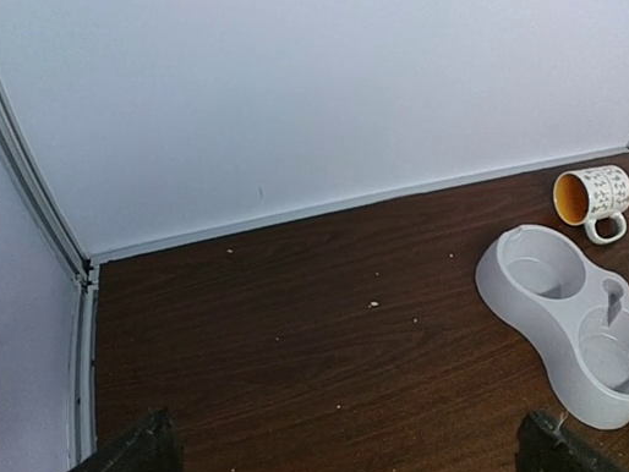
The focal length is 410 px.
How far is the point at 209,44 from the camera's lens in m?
0.436

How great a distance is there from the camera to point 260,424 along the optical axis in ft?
1.316

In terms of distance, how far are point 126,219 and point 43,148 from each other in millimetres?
164

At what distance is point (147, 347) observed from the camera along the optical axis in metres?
0.467

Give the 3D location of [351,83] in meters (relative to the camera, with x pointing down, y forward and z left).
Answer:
(-0.202, 0.520, -0.048)

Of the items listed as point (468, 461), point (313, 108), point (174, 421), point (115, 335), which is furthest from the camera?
point (313, 108)

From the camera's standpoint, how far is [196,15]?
0.407 meters

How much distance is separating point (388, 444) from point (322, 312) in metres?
0.180

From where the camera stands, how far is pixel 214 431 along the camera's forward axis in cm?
39.5

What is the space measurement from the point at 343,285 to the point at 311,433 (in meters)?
0.198

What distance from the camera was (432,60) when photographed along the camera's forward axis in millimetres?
522

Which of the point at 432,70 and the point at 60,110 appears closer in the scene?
the point at 60,110

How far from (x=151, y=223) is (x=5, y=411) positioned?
1.124 ft

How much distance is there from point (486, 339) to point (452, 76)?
0.370 meters

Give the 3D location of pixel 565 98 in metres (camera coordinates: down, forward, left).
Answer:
(-0.253, 0.629, -0.458)

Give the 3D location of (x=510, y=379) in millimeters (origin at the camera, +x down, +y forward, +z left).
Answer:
(167, 418, -223)

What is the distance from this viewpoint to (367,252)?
0.564m

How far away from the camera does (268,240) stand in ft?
1.924

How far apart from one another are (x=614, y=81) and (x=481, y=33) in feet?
1.245

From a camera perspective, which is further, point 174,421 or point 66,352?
point 66,352

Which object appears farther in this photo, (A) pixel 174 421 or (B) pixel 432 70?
(B) pixel 432 70

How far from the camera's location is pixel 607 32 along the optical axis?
54.4cm

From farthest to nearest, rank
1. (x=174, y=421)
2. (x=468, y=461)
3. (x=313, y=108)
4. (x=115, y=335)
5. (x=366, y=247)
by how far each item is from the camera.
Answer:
(x=366, y=247), (x=313, y=108), (x=115, y=335), (x=174, y=421), (x=468, y=461)
